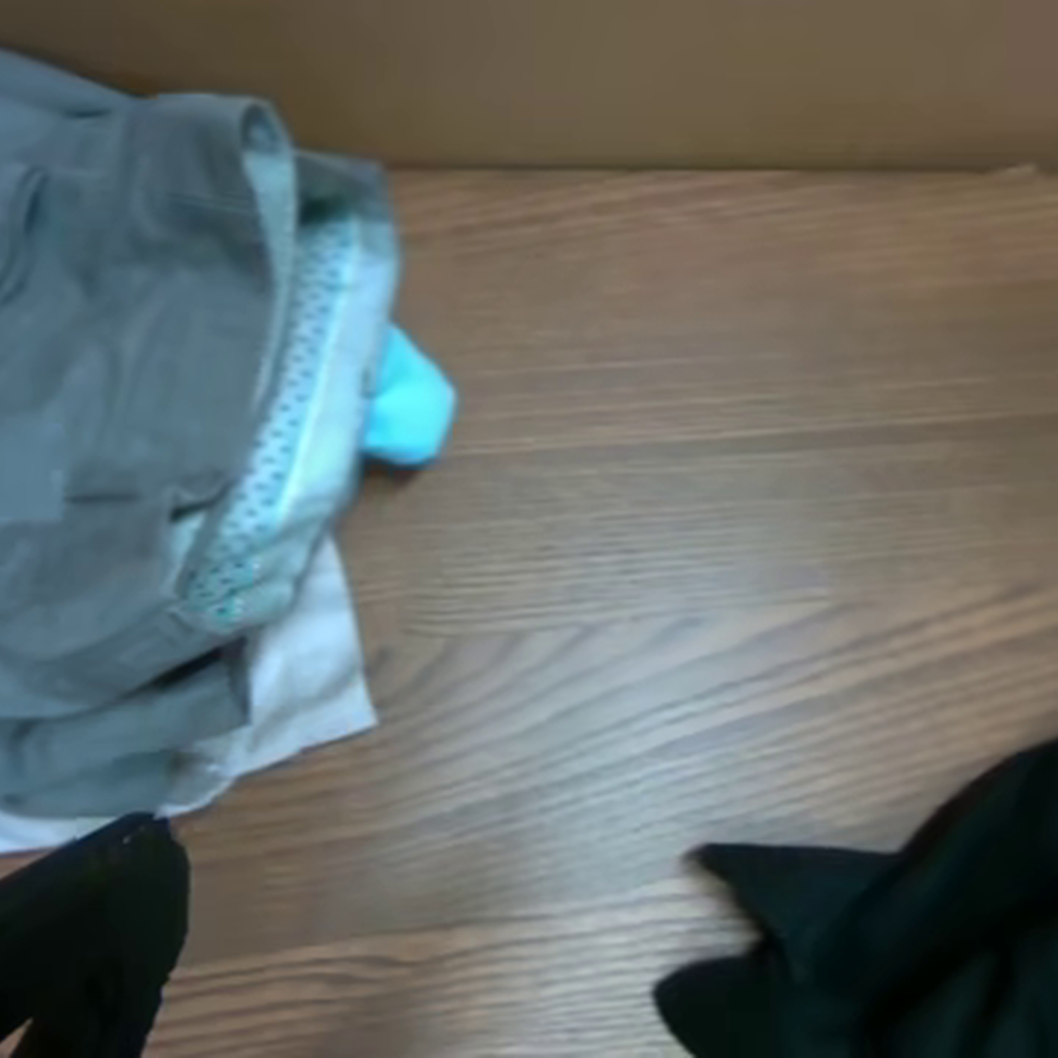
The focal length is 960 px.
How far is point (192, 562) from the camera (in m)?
0.298
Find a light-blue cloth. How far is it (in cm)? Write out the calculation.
Pixel: (415, 398)
Opposite edges: (399, 462), (425, 356)
Apparent size = √((425 - 399)² + (462 - 356)²) = 109 px
True size ≈ 5.0 cm
Depth = focal length × true size / apparent size = 960 × 5.0 / 109 = 44.0 cm
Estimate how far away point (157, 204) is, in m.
0.319
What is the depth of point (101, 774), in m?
0.303
